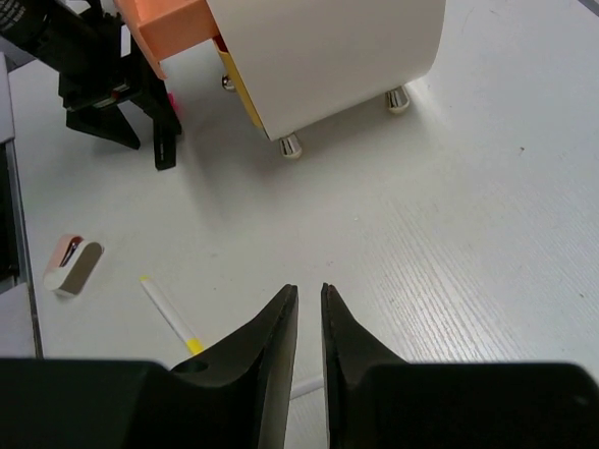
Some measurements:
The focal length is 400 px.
how much do we shift the wrist sideways to center the fingers on the pen at (x=171, y=315)
[inches]
Answer:
It comes to 5.8 inches to the left.
What lateral offset separates the eraser at (x=74, y=263) from the gripper's fingertips? [inches]
Answer:
Probably 10.1 inches to the left.
Going 2.2 inches along the direction the fingers point: short of the pen at (x=171, y=315) still?
Answer:
Yes.
